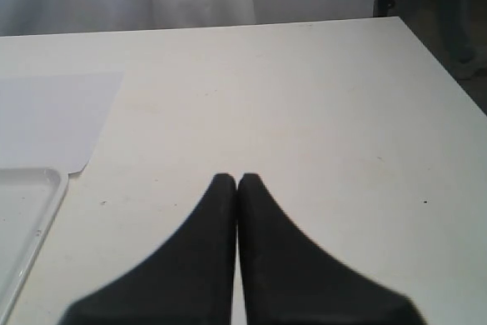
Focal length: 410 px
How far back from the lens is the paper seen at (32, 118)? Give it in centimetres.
48.0 centimeters
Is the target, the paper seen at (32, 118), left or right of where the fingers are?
Left
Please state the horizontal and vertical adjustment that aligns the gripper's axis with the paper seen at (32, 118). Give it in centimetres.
Left: 22.7 centimeters, then down: 10.0 centimeters
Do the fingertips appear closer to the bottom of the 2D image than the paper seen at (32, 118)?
Yes
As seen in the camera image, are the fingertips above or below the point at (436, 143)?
Below
